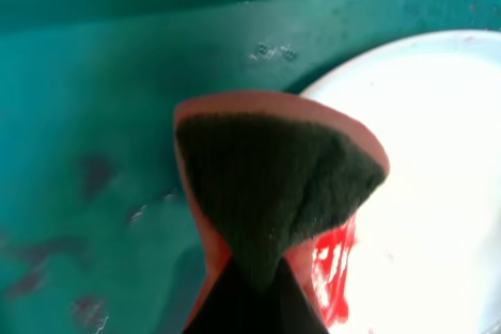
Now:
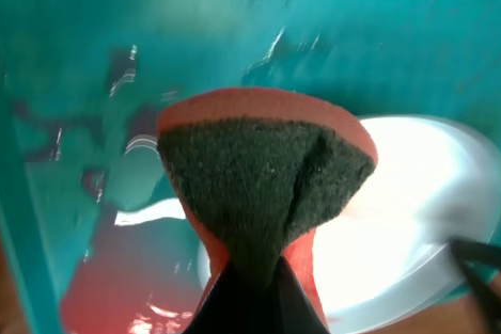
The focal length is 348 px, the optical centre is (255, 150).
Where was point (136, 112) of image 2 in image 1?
[123, 227]
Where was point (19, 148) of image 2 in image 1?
out of view
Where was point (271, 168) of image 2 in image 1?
moved
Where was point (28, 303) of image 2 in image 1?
out of view
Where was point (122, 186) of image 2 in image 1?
[122, 315]
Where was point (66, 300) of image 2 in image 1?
out of view
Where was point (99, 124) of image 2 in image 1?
[83, 246]
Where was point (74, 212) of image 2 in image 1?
out of view
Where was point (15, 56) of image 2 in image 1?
out of view
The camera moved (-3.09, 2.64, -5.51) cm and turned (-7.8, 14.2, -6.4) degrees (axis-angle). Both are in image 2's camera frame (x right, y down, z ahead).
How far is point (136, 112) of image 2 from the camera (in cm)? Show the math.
Match in image 1: (123, 227)
Lens distortion: small
Corrected for the turn = (123, 227) rotated by (7.8, -14.2, 6.4) degrees = (9, 164)
Parallax in x = 9 - 136 = -127 px
Pixels from centre = 9 - 255 = -246 px
Depth = (focal length * move right - pixels from centre * move ahead) / parallax = (348 * (-3.09) - (-246) * (-5.51)) / (-127) = (-1075.32 - 1355.46) / (-127) = -2430.78 / (-127) = 19.1 cm
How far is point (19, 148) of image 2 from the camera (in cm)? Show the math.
Match in image 1: out of view, so can't triangulate
Estimated depth ≈ 18.1 cm
